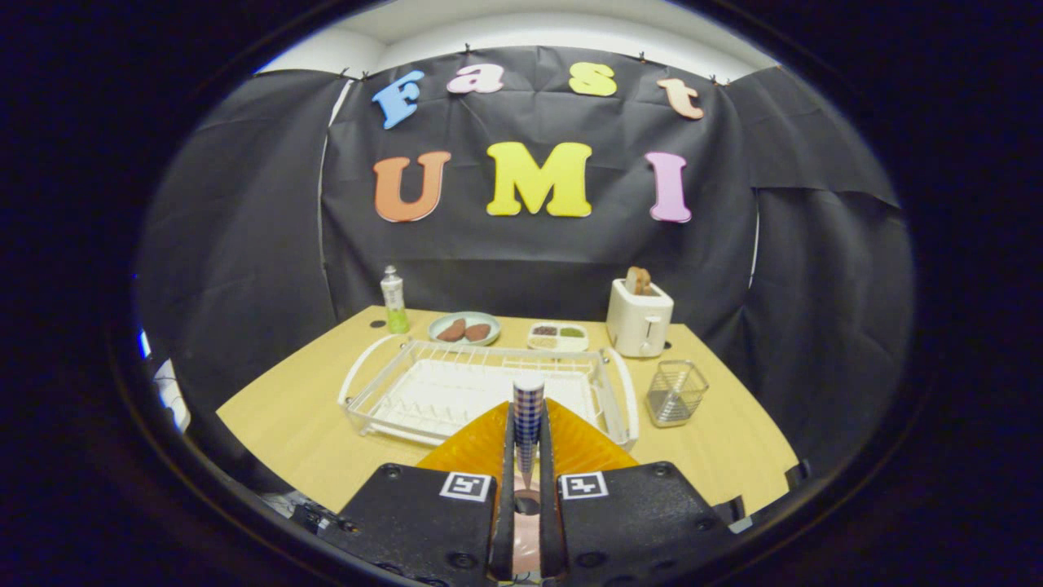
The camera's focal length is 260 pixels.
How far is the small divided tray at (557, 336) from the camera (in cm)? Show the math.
True size ≈ 15.7 cm
Edge pixels: (527, 336), (587, 338)
Apparent size = √((587 − 527)² + (338 − 336)²) = 60 px
Distance = focal length × true size / apparent size = 260 × 15.7 / 60 = 68.0 cm
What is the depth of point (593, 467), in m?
0.070
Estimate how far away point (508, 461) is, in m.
0.078
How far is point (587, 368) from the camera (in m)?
0.534
